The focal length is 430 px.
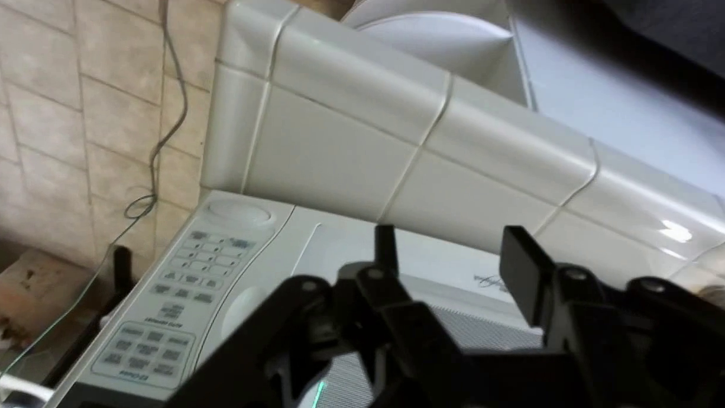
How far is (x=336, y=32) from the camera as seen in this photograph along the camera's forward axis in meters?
0.382

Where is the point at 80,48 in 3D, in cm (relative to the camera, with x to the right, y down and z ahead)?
(-97.9, -54.2, 153.3)

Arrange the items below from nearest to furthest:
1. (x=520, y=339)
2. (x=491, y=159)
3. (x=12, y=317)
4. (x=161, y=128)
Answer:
(x=491, y=159)
(x=520, y=339)
(x=161, y=128)
(x=12, y=317)

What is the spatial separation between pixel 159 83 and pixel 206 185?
1260mm

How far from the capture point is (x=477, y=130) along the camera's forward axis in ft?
1.256

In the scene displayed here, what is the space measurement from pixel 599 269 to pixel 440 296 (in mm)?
173

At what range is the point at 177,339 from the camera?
0.338 metres

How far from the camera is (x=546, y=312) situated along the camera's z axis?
12.8 cm

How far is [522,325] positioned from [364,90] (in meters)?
0.288

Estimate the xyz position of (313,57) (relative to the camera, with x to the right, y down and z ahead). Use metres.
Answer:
(-0.041, -0.124, 0.370)

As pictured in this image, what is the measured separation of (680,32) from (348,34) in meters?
0.475

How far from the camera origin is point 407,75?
1.245ft

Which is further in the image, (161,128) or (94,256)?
(94,256)

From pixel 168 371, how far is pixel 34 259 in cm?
245.4

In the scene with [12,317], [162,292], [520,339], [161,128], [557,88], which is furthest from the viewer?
[12,317]

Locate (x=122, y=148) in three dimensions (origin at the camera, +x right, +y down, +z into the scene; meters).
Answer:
(-0.961, -0.222, 1.760)

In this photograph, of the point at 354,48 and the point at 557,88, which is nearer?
the point at 354,48

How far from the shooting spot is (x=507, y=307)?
1.486ft

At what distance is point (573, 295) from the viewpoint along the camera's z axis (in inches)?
4.53

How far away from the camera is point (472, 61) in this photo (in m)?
0.663

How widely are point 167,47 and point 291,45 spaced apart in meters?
1.303

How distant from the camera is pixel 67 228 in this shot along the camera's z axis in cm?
213.7

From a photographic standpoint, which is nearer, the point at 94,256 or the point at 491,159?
the point at 491,159
